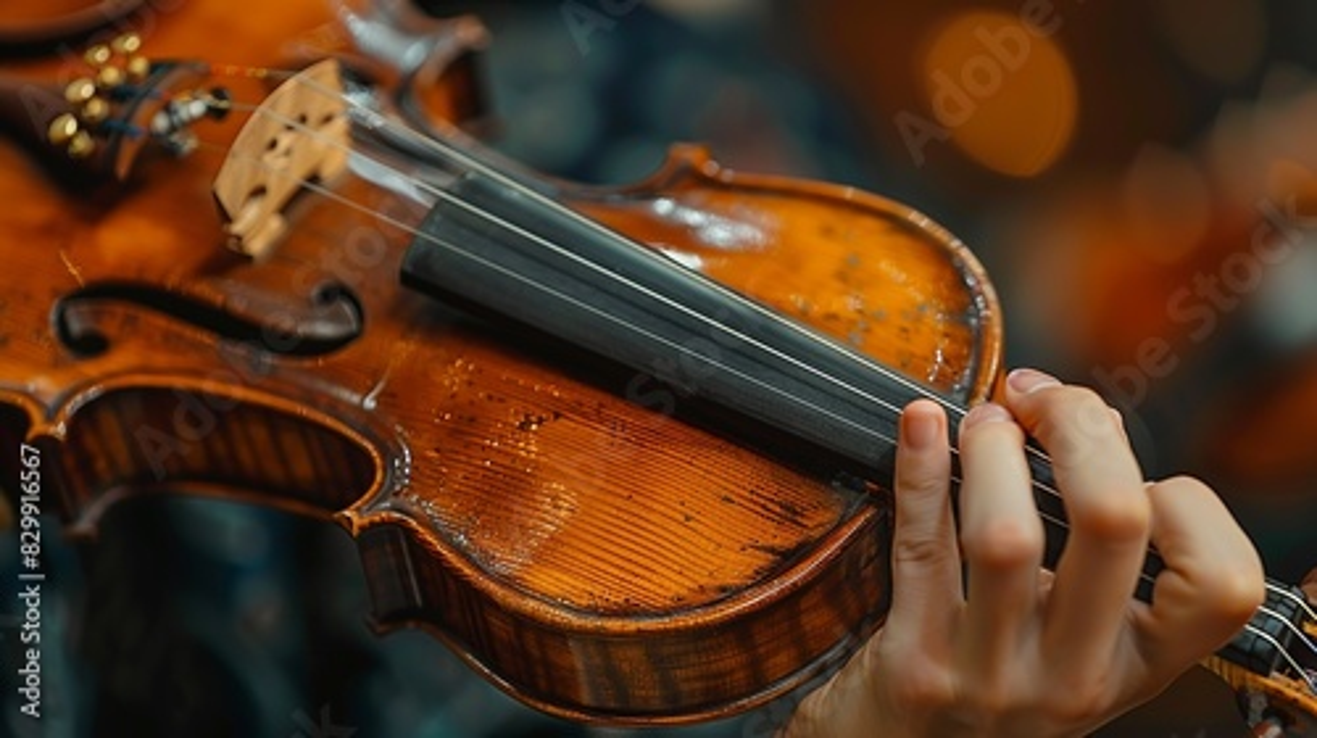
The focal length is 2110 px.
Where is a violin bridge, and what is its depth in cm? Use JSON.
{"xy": [283, 156], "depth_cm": 39.3}
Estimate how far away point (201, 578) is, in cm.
43.9
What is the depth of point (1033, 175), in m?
0.476
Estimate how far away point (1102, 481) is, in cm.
30.2
